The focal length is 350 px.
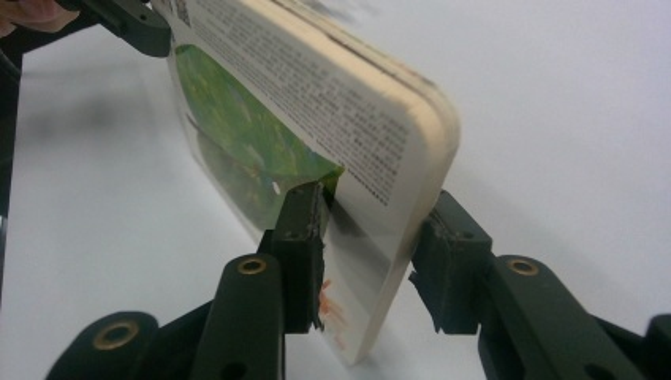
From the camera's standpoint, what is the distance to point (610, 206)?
173 mm

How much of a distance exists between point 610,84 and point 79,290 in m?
0.349

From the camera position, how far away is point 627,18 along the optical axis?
25.3 centimetres

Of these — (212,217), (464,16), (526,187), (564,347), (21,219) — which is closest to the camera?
(564,347)

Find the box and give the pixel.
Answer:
(317, 95)

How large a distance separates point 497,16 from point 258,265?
29.9 cm

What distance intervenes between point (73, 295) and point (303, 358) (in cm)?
14.3

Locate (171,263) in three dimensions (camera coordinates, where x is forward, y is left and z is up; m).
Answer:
(0.199, 0.094, -0.043)

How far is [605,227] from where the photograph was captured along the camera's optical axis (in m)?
0.168

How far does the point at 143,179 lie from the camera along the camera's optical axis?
0.242 metres

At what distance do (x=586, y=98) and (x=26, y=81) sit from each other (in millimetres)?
500

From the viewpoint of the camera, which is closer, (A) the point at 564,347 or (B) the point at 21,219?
(A) the point at 564,347

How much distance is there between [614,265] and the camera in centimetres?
15.7

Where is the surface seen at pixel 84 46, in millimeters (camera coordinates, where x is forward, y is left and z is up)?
(375, 275, 157)

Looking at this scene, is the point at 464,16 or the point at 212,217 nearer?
the point at 212,217

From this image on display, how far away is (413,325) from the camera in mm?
158

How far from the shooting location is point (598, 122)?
0.204 meters

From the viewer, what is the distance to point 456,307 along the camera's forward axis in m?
0.077
